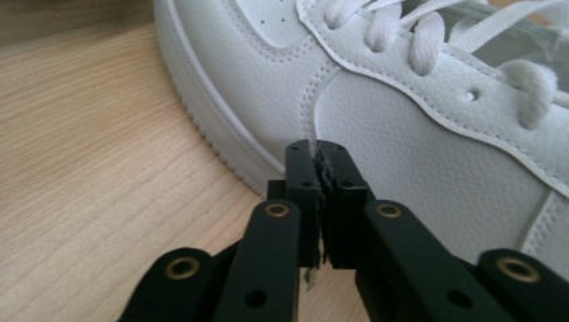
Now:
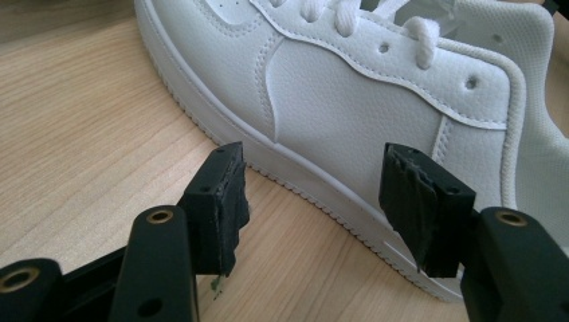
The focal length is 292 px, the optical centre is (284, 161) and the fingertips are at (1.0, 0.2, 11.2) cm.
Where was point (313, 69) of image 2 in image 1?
[374, 110]
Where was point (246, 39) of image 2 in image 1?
[292, 66]
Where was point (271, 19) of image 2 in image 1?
[326, 44]
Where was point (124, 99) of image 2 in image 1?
[135, 121]
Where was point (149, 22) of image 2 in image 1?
[171, 32]
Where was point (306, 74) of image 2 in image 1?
[365, 115]
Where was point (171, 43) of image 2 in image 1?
[196, 61]
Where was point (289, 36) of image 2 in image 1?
[347, 67]
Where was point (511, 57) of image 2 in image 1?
out of view
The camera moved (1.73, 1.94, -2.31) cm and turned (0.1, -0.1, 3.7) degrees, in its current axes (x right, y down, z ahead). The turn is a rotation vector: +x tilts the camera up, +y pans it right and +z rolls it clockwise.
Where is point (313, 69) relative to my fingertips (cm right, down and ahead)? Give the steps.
Same point in image 1: (374, 110)
Lens distortion: small
Without the rotation = (374, 110) rotated by (-0.1, 0.1, -3.7) degrees = (371, 105)
Parallax in x = 371 − 313 = 58 px
Pixels from centre = 371 − 284 = 87 px
Depth = (focal length × move right − pixels from centre × move ahead) / parallax = (292 × 1.73 − 87 × (-2.31)) / 58 = (505.16 − (-200.97)) / 58 = 706.13 / 58 = 12.2 cm
Right of the camera = (x − centre x) × depth / focal length = (313 − 284) × 12.2 / 292 = 1.2 cm
Down from the camera = (y − centre y) × depth / focal length = (69 − 161) × 12.2 / 292 = -3.8 cm
From the fingertips = (right, down, depth) − fingertips = (1.2, -3.8, 12.2) − (1.0, 0.2, 11.2) = (0.2, -4.0, 1.0) cm
If I closed now, would that point be between the fingertips? no
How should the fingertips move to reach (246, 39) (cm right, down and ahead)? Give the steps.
Same point in image 1: (292, 66)
Lens distortion: small
Without the rotation = (292, 66) rotated by (-0.1, 0.1, -3.7) degrees = (286, 66)
Parallax in x = 286 − 246 = 40 px
Pixels from centre = 286 − 284 = 2 px
Depth = (focal length × move right − pixels from centre × move ahead) / parallax = (292 × 1.73 − 2 × (-2.31)) / 40 = (505.16 − (-4.62)) / 40 = 509.78 / 40 = 12.7 cm
Right of the camera = (x − centre x) × depth / focal length = (246 − 284) × 12.7 / 292 = -1.7 cm
Down from the camera = (y − centre y) × depth / focal length = (39 − 161) × 12.7 / 292 = -5.3 cm
From the fingertips = (right, down, depth) − fingertips = (-1.7, -5.3, 12.7) − (1.0, 0.2, 11.2) = (-2.7, -5.5, 1.5) cm
If I closed now, would that point be between the fingertips? no
